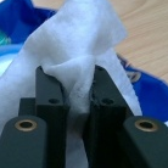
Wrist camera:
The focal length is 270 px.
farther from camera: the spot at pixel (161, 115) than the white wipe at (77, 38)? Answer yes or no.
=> Yes
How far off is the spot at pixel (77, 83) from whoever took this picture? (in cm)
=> 9.3 centimeters
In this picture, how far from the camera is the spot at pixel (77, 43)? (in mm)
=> 100 millimeters
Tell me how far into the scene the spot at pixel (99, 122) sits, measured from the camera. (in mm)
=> 81 millimeters
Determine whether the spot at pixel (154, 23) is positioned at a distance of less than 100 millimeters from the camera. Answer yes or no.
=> No
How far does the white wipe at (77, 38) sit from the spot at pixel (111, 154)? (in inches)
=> 1.7 inches
